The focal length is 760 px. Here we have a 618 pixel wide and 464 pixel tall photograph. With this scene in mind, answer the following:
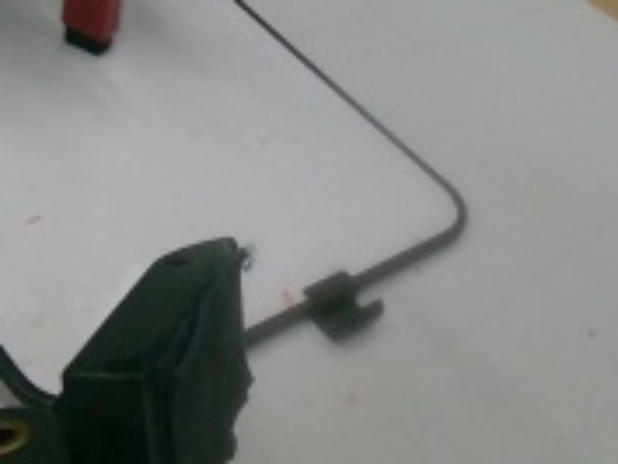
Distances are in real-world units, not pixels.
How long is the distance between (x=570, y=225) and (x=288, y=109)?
0.115m

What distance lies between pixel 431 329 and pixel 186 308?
15.3cm

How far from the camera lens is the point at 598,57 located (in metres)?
0.387

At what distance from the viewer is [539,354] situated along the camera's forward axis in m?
0.230

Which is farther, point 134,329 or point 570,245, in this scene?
point 570,245

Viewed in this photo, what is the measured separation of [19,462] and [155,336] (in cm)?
1.8

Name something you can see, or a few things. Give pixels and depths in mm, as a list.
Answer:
- small black clip [340,312]: 219 mm

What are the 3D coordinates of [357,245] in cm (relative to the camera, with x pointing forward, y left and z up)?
(24.1, -1.6, -0.5)

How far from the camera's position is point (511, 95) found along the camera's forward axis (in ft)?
1.111

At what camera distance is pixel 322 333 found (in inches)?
8.51

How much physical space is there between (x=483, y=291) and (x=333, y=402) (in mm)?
72

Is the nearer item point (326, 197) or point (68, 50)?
point (326, 197)

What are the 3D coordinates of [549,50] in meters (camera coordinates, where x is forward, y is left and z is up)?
(0.379, -0.123, 0.092)

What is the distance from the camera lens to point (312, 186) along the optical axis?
0.840 ft

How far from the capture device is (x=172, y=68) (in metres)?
0.285

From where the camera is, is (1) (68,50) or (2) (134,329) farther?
(1) (68,50)

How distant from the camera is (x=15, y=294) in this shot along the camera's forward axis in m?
0.200

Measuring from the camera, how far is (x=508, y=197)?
0.283 meters
